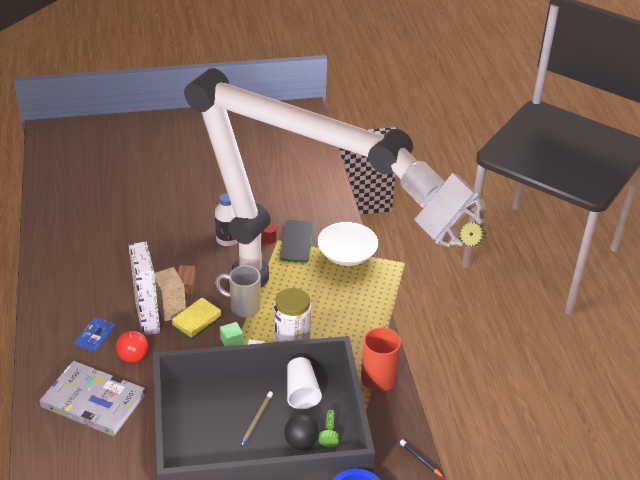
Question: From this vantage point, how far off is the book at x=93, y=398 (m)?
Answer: 2.12m

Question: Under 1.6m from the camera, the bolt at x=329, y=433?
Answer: no

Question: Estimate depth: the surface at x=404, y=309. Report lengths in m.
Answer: 3.46m

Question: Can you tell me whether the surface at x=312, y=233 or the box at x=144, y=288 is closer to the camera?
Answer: the box at x=144, y=288

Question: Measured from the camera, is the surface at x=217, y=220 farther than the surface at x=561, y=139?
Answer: no

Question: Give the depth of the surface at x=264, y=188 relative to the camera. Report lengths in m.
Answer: 2.67m

